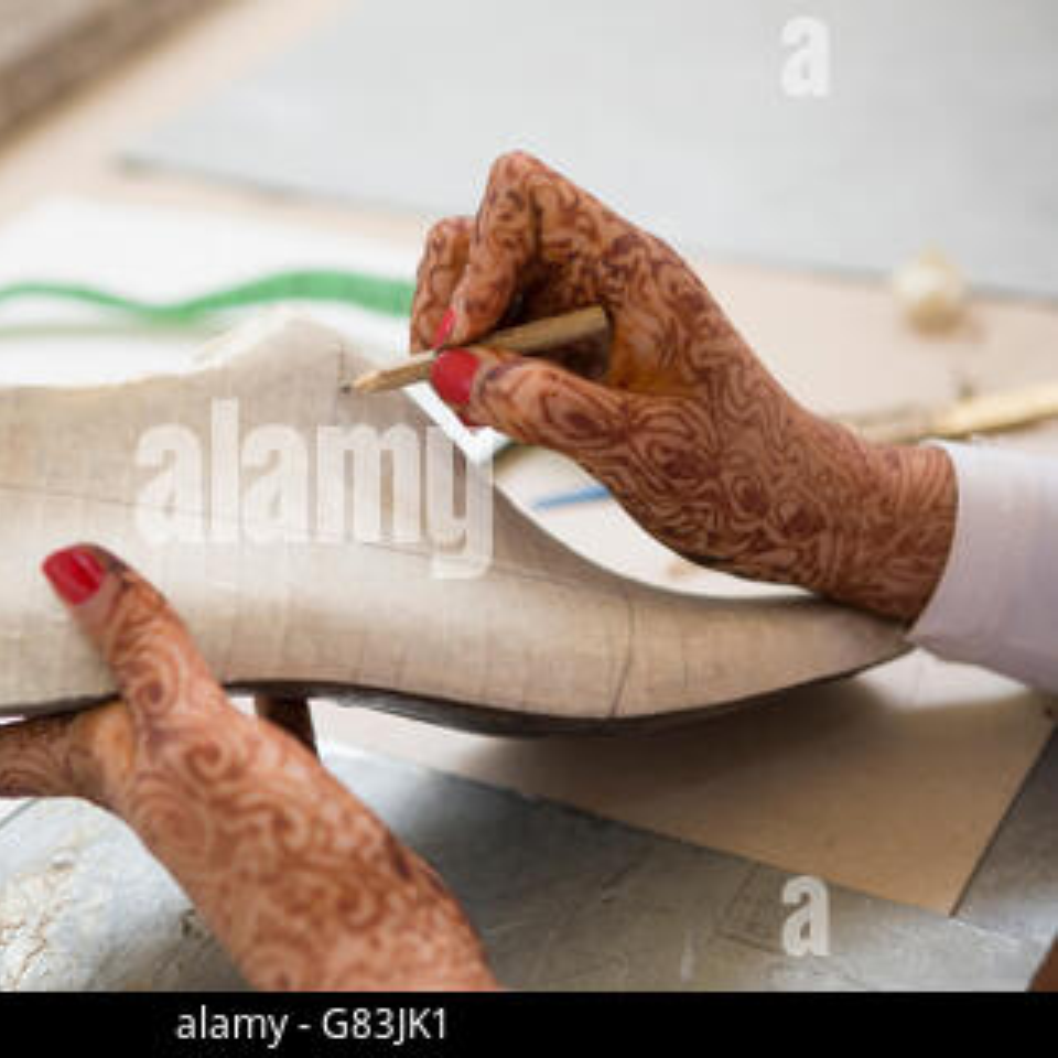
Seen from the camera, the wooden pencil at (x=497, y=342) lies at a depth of 714 mm.
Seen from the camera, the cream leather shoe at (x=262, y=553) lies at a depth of 701 mm.
